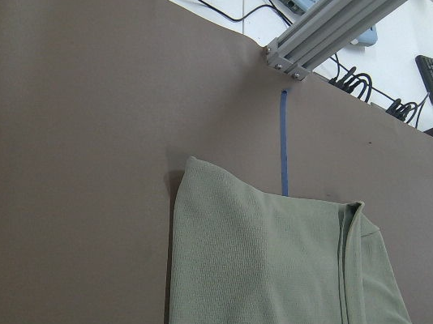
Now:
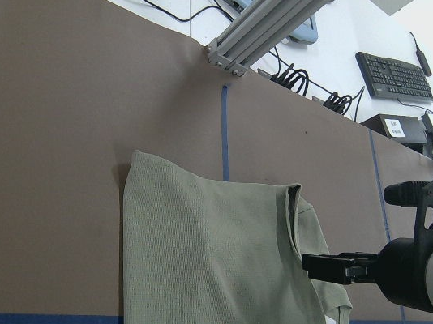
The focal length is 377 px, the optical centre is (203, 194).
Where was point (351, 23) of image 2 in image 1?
[411, 24]
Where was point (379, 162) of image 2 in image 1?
out of view
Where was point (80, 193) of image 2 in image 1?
[128, 208]
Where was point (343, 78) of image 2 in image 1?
[402, 83]
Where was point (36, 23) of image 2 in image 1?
[87, 20]
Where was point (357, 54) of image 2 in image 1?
[418, 58]
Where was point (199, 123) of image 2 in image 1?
[255, 131]
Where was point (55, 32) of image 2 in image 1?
[106, 30]
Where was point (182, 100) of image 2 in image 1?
[238, 105]
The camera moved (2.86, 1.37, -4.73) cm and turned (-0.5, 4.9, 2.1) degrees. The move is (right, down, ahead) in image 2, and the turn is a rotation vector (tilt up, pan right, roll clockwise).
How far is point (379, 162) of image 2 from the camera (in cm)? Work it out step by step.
Same point in image 1: out of view, so can't triangulate
Depth by eye ≈ 80.1 cm
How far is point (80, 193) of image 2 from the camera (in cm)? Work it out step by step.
Same point in image 1: (128, 208)
Lens distortion: small
Corrected for the turn = (128, 208) rotated by (0.5, -4.9, -2.1) degrees = (94, 208)
Parallax in y = 208 - 193 = 15 px
Pixels from centre = 208 - 194 = 14 px
Depth = (focal length * move down - pixels from centre * move ahead) / parallax = (377 * 1.37 - 14 * (-4.73)) / 15 = (516.49 - (-66.22)) / 15 = 582.71 / 15 = 38.8 cm
